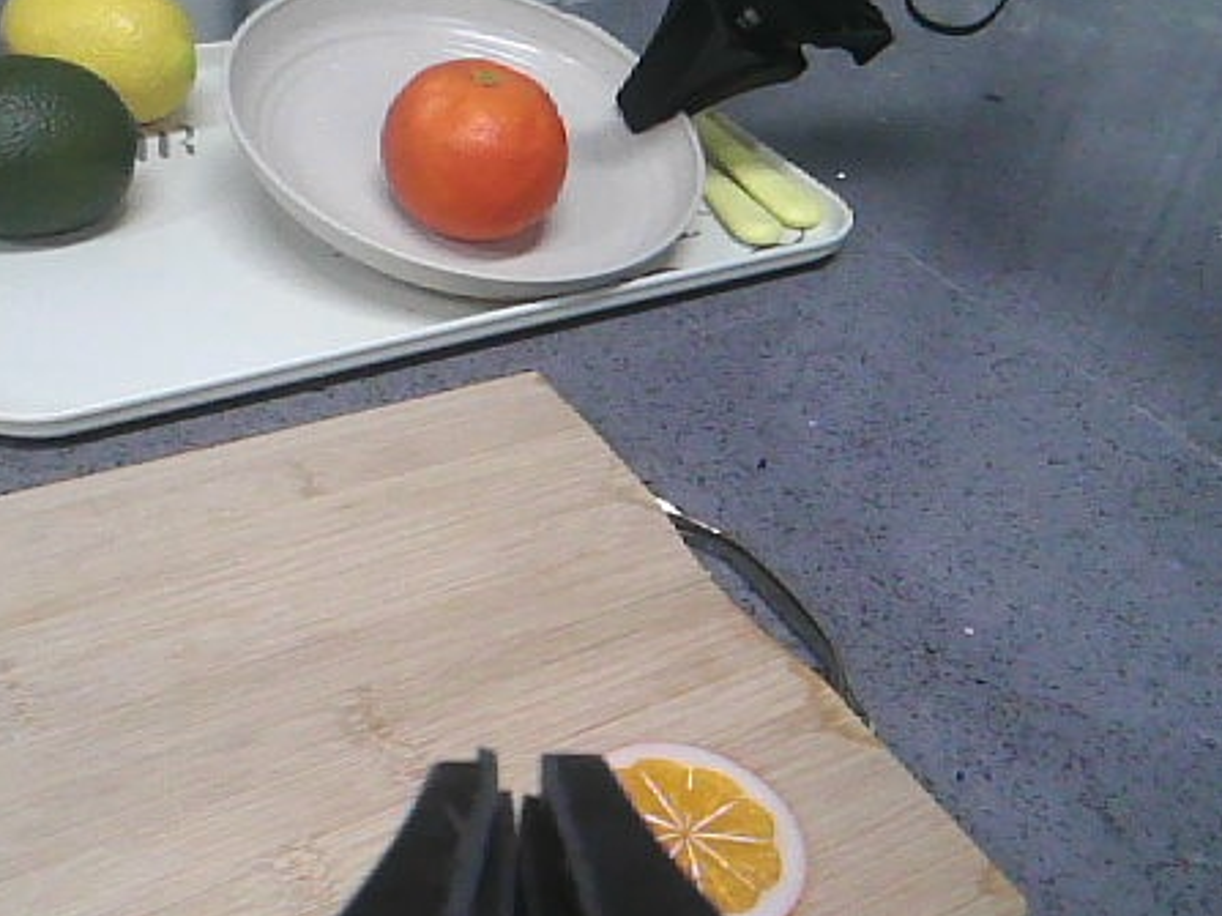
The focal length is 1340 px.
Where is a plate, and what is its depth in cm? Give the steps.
Pixel: (329, 50)
Edges: (228, 68), (692, 207)
Span in pixels = √((692 − 228)² + (207 − 68)²) = 484 px
Actual span ≈ 19.6 cm
Depth = focal length × actual span / span in pixels = 1340 × 19.6 / 484 = 54.3 cm
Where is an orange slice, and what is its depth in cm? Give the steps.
Pixel: (723, 827)
Edges: (650, 744), (795, 904)
Span in pixels = √((795 − 650)² + (904 − 744)²) = 216 px
Actual span ≈ 5.2 cm
Depth = focal length × actual span / span in pixels = 1340 × 5.2 / 216 = 32.3 cm
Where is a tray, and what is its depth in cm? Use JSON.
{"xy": [206, 296], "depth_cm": 50.3}
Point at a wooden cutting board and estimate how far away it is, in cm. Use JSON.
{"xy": [17, 775], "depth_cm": 31.8}
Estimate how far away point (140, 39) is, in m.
0.56
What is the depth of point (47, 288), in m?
0.50
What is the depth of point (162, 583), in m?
0.37
